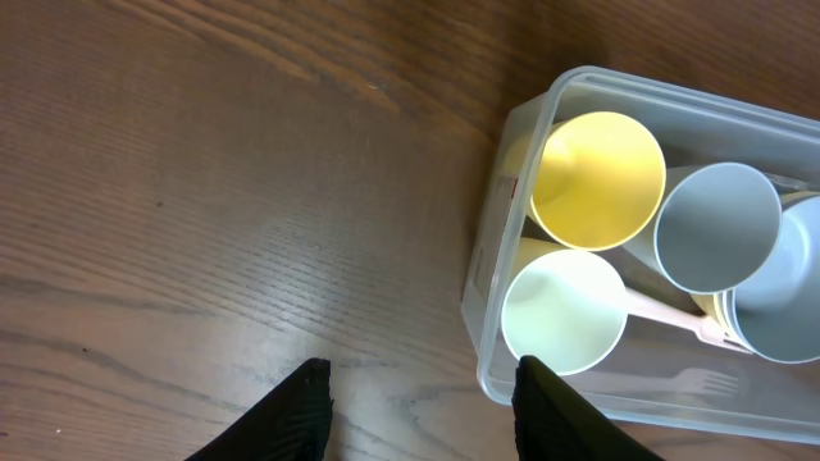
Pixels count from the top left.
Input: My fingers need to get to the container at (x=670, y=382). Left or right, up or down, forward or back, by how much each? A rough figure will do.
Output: You'd move 225 mm to the right, 205 mm down and 195 mm forward.
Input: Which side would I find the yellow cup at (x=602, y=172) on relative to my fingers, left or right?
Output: Right, that's it.
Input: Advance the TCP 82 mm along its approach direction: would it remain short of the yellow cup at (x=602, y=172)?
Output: yes
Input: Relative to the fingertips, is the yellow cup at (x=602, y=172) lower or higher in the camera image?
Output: In the camera image, the yellow cup at (x=602, y=172) appears higher than the fingertips.
